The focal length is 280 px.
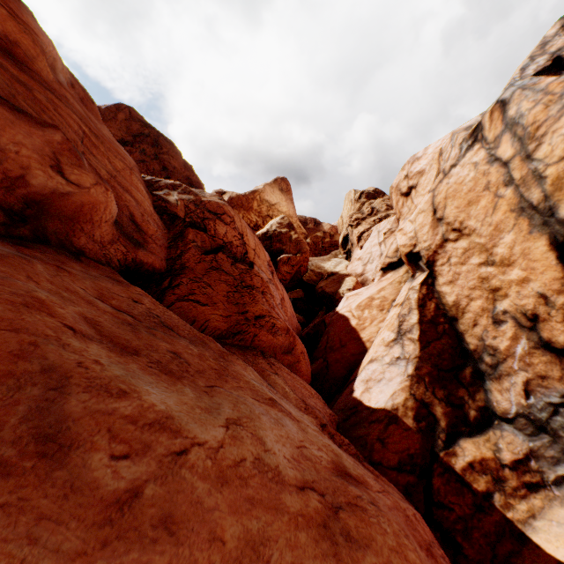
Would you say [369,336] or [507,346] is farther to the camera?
[369,336]

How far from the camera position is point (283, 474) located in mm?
5047

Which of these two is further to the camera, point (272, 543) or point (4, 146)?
point (4, 146)

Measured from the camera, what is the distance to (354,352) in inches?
710

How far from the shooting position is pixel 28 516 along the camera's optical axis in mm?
2719

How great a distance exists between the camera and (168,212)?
18.5 m

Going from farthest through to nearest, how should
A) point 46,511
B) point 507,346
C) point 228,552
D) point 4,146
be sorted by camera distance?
1. point 507,346
2. point 4,146
3. point 228,552
4. point 46,511

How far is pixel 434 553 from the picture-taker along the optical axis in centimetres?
629

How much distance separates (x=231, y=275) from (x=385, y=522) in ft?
46.7

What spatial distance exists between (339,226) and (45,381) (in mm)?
65999

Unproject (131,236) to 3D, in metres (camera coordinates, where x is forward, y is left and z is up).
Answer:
(13.64, 7.27, 2.20)

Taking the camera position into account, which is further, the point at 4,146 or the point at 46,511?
the point at 4,146

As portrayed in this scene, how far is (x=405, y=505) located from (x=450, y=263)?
10584 millimetres

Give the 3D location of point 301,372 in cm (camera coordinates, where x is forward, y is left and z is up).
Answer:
(1482, -104, -475)

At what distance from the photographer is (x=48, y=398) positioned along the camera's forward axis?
382cm

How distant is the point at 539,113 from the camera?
10109mm

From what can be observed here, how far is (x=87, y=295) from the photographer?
7023mm

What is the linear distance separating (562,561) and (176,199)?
2384cm

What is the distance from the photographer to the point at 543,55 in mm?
11547

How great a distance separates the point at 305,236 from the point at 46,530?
61.0m

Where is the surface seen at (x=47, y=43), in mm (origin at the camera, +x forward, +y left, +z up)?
(14844, 12362, 12548)

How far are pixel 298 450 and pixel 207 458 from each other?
2523 millimetres

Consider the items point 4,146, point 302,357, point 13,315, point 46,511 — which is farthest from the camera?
point 302,357
